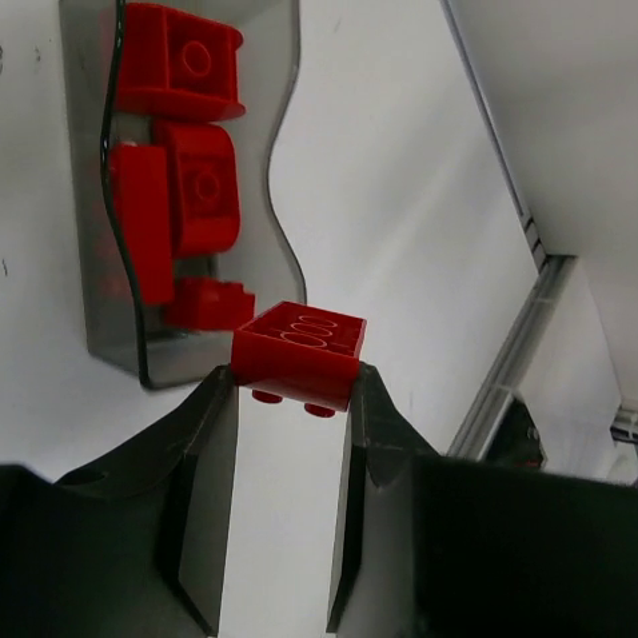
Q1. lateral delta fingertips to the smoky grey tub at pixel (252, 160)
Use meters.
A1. left by 0.018 meters

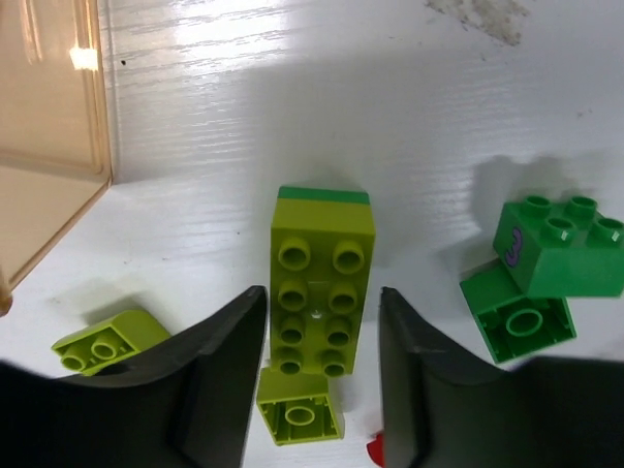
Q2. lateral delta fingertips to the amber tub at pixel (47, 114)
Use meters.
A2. left by 0.084 meters

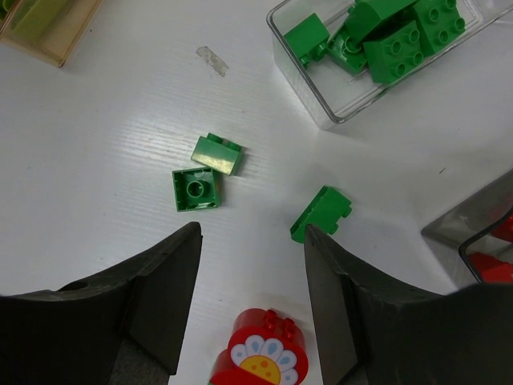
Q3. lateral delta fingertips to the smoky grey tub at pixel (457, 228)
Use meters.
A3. right by 0.138 meters

